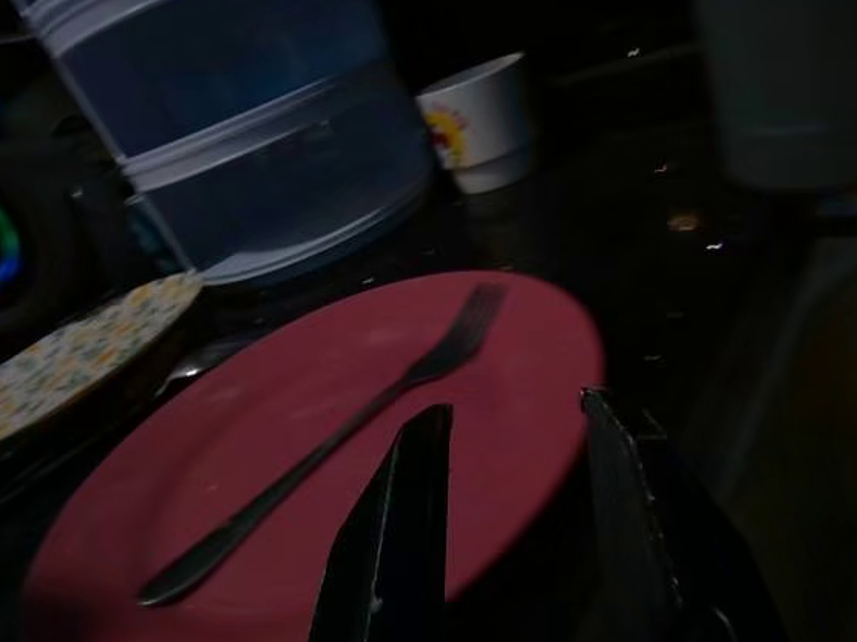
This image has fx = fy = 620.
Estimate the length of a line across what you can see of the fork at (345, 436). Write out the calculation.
True span ≈ 16.8 cm
Endpoints: (158, 605), (504, 294)
Span in pixels = √((504 − 158)² + (605 − 294)²) = 465 px
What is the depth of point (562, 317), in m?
0.23
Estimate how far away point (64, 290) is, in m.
0.48
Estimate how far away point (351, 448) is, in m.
0.23
